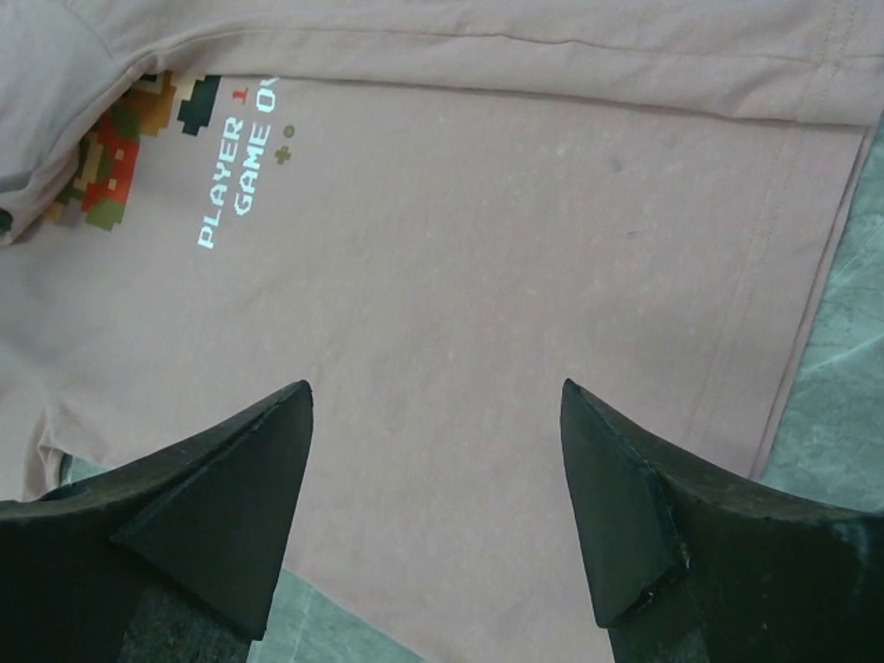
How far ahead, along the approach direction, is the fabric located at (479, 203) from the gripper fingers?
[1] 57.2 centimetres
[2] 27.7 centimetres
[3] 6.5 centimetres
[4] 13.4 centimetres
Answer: [4] 13.4 centimetres
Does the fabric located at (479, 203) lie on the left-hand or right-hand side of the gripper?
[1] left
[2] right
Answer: [2] right
